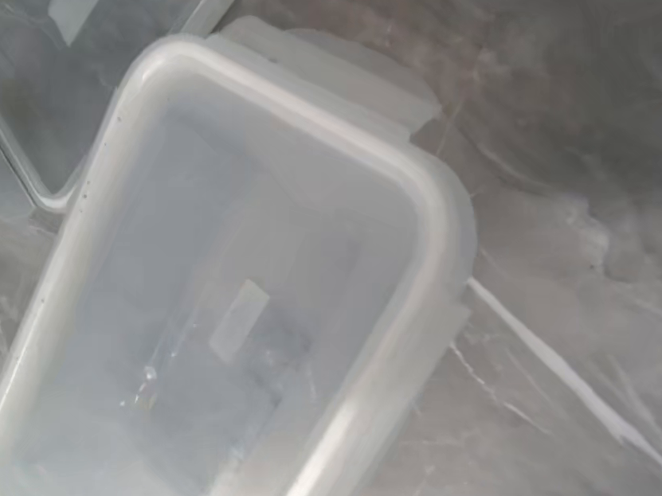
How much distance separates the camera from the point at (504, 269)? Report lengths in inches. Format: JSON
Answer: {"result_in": 8.0}
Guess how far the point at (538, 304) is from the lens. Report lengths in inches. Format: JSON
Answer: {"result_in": 7.8}
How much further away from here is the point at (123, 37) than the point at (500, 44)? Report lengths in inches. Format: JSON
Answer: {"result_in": 2.2}
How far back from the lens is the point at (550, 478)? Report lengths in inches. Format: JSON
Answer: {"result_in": 7.5}
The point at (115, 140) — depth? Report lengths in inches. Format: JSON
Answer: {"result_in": 6.0}
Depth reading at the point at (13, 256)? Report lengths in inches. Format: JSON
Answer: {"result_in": 11.1}
